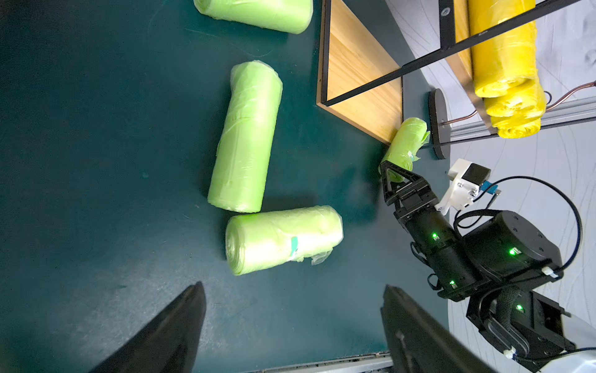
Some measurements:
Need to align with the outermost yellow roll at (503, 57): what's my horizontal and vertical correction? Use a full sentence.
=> The sideways and vertical offset from the gripper's axis to the outermost yellow roll at (503, 57) is 0.198 m to the right and 0.096 m up.
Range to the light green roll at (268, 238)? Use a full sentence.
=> In camera coordinates, the light green roll at (268, 238) has a depth of 0.199 m.
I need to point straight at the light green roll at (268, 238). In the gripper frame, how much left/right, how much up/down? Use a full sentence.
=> In the gripper's own frame, pointing the fingers straight at the light green roll at (268, 238) calls for a shift of 0.026 m to the left and 0.048 m down.
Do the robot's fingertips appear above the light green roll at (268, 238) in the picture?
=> No.
